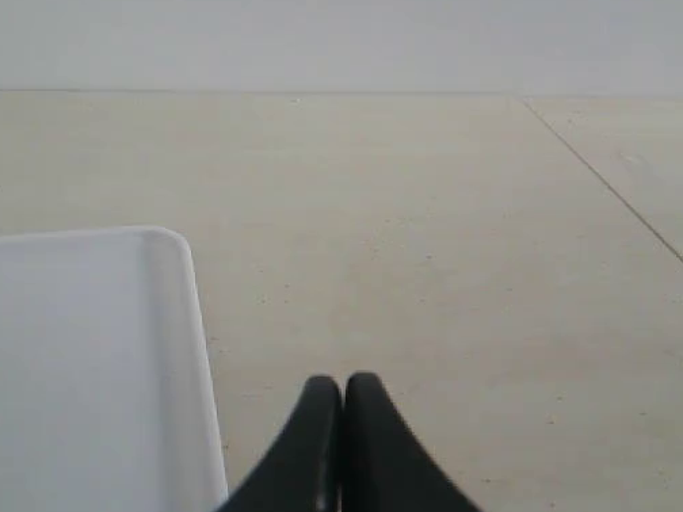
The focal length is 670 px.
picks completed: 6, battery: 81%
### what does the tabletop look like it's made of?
light wood

### please estimate depth for the tray @ (53, 396)
34.0 cm.

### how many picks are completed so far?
6 picks

### For this image, determine the depth of the surface at (260, 489).
7.9 cm.

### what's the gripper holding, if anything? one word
nothing

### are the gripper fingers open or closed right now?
closed

